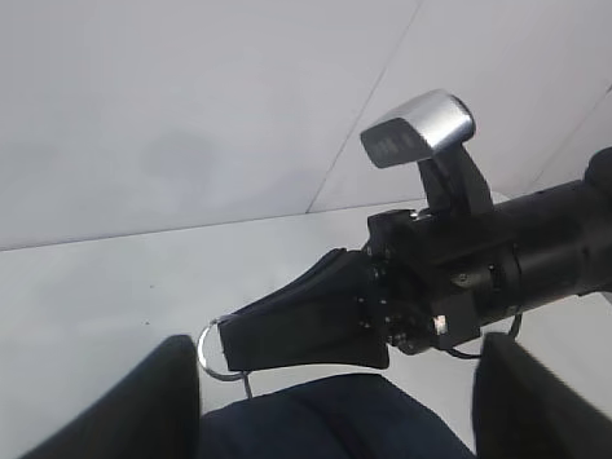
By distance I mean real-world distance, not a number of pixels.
distance from point x=80, y=278 to point x=386, y=286 is roughly 26.8 centimetres
distance from point x=210, y=393 to point x=132, y=276 is roughly 10.7 centimetres
distance from point x=491, y=85 to point x=491, y=56 is roughly 4.1 centimetres
Seen from the camera, point x=326, y=224 lies at a depth of 60.4 centimetres.
Between point x=491, y=56 and point x=386, y=286, the one more in the foreground is point x=386, y=286.
